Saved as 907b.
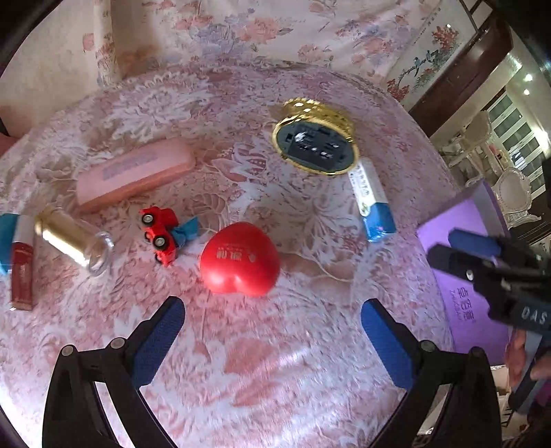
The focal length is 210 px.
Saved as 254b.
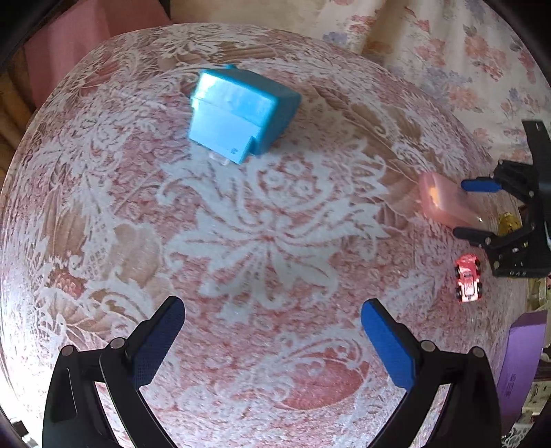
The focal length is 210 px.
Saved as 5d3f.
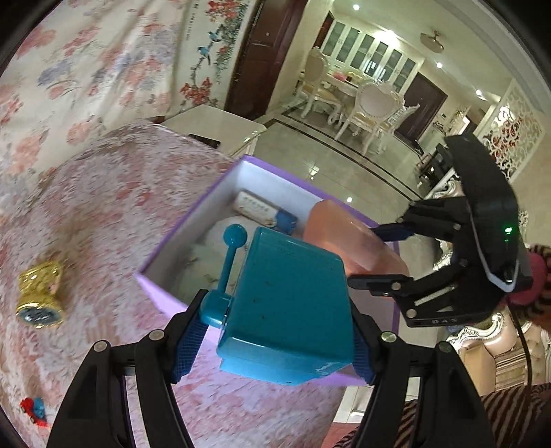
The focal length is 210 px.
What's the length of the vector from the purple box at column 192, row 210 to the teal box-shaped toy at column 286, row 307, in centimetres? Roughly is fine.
19 centimeters.
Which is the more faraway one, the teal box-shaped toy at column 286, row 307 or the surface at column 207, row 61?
The surface at column 207, row 61.
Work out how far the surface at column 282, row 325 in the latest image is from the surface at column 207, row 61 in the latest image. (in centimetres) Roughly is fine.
133 centimeters.
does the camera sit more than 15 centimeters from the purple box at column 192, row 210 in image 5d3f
Yes.
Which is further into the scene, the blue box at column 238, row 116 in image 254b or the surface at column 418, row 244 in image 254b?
The surface at column 418, row 244 in image 254b.
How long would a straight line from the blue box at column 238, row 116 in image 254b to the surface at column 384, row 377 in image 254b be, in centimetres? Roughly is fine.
22 centimeters.
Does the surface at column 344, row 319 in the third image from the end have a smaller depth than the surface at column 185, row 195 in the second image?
No.
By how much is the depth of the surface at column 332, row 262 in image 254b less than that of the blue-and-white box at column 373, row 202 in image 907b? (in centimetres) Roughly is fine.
9 centimeters.
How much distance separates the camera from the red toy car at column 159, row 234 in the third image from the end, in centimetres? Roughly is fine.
16 centimeters.
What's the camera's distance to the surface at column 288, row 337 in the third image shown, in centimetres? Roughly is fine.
7 centimeters.
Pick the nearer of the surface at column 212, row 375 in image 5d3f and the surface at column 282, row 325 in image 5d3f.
The surface at column 282, row 325 in image 5d3f.
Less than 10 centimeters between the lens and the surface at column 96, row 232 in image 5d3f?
No.
